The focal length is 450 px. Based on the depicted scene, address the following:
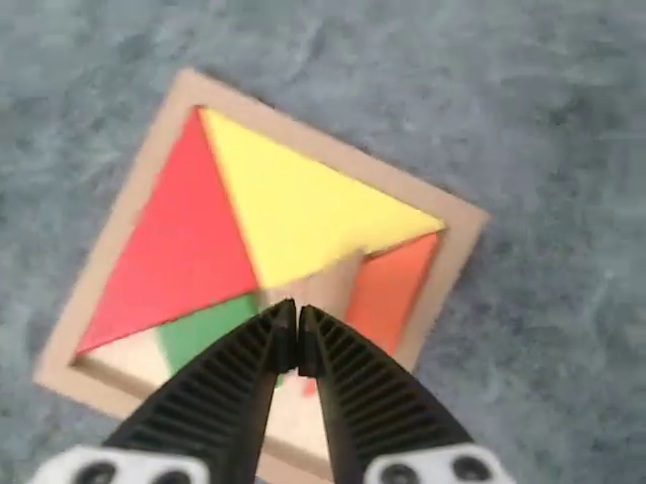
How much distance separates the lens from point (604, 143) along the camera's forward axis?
0.172m

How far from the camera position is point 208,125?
0.525 ft

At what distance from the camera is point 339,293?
16.2 centimetres

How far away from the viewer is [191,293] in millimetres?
161

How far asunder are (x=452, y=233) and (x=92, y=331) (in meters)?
0.132

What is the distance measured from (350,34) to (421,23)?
0.027 meters

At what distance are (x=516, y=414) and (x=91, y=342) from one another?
0.516 feet

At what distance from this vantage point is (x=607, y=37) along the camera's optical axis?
0.561 ft

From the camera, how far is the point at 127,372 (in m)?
0.167

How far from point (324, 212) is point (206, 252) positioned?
0.044 m

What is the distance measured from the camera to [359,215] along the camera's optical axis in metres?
0.162

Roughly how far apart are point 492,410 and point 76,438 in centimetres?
15.6

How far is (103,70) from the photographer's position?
16.7 cm

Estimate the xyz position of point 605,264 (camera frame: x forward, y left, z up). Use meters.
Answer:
(0.173, -0.103, -0.008)

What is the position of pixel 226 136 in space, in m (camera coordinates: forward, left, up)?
(0.160, 0.037, 0.037)

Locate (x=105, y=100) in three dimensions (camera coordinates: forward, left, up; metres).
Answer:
(0.167, 0.083, 0.052)

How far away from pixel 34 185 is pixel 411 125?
140 millimetres

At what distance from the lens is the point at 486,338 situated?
6.76 inches
